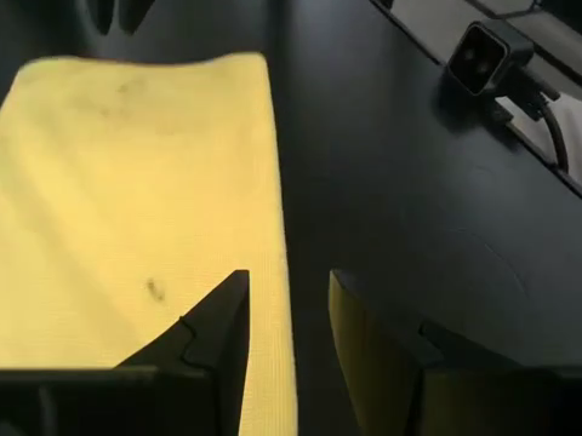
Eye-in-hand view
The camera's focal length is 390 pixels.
camera-to-spot at pixel [129, 58] minus camera-to-spot at pixel [511, 292], in centimetres?
=> 9.8
camera-to-spot at pixel [261, 86] minus camera-to-cloth at [107, 207], in centimetres?
=> 9.1
camera-to-spot at pixel [184, 161] minus camera-to-spot at pixel [278, 376], in centimetres?
=> 7.7
I need to know if the spot at pixel [96, 242] is closer than 46 cm to the camera.
=> yes
distance from camera to the spot at pixel [142, 219], in centimetres?
=> 23.1
Tell me how far it is between the cloth at [107, 207] and the spot at pixel [278, 376]. (in centimetres)
=> 14.3
Can you measure the spot at pixel [142, 219] to the spot at pixel [96, 242], in centimetres?
=> 3.0
